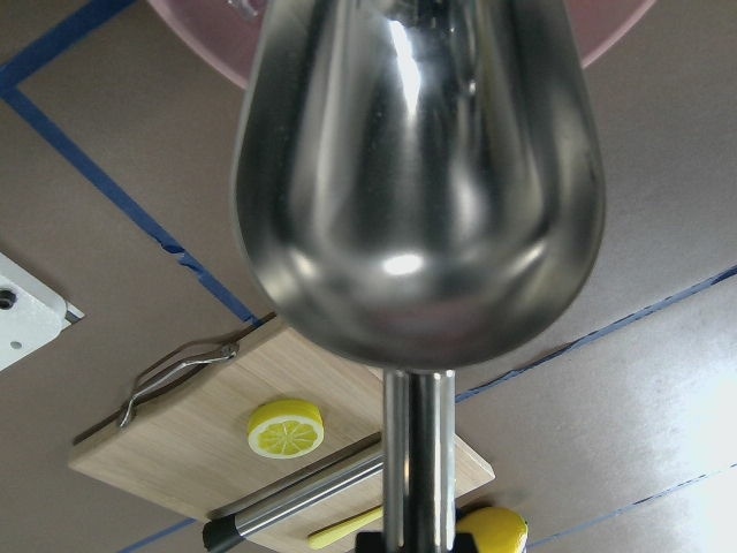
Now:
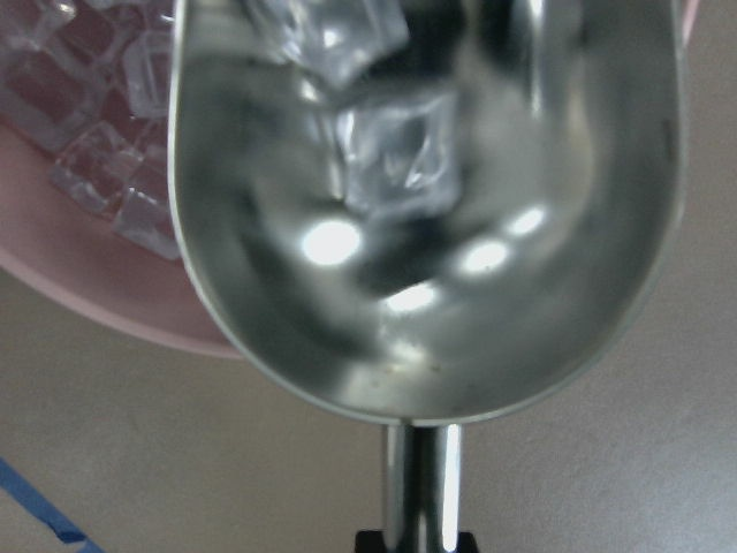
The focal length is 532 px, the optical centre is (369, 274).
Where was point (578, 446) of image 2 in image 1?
hidden
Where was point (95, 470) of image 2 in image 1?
[191, 201]
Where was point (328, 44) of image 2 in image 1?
out of view
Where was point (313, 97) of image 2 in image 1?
out of view
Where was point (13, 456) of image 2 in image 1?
[128, 186]
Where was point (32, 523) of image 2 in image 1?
[144, 238]
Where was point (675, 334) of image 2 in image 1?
[660, 127]
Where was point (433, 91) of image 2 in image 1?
out of view
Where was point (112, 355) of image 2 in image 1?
[205, 110]
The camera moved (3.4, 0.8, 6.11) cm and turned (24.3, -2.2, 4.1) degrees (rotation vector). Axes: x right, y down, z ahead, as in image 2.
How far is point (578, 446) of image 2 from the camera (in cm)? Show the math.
Match in image 1: hidden, so can't triangulate
Depth by eye: about 28.6 cm
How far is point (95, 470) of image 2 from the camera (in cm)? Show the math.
Match in image 1: (191, 201)
Lens distortion: small
Without the rotation = (191, 201) rotated by (-24.3, 2.2, -4.1) degrees = (211, 444)
Disparity in x = 211 - 95 = 116 px
Pixels from centre = 211 - 369 = -158 px
Depth = (focal length * move right - pixels from centre * move ahead) / disparity = (532 * 3.4 - (-158) * 6.11) / 116 = (1808.8 - (-965.38)) / 116 = 2774.18 / 116 = 23.9 cm
